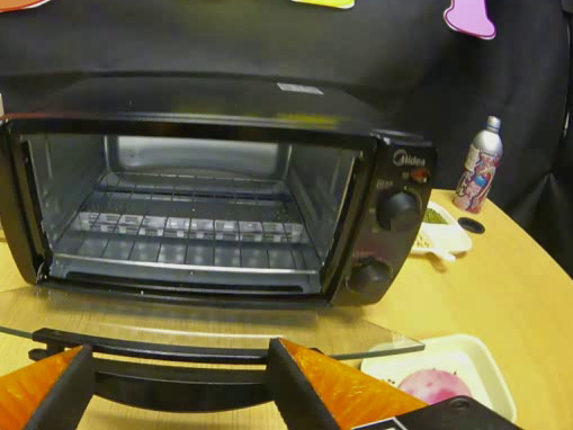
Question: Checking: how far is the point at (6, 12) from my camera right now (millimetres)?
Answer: Depth: 389 mm.

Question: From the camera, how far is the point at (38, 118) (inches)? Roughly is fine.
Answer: The point at (38, 118) sits about 7 in away.

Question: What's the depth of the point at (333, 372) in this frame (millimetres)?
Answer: 123 mm or so.

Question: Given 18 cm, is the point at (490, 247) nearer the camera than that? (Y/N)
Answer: N

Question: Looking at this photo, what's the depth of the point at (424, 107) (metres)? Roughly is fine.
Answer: Roughly 0.66 m from the viewpoint.

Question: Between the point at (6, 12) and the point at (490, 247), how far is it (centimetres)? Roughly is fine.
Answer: They're about 89 cm apart.

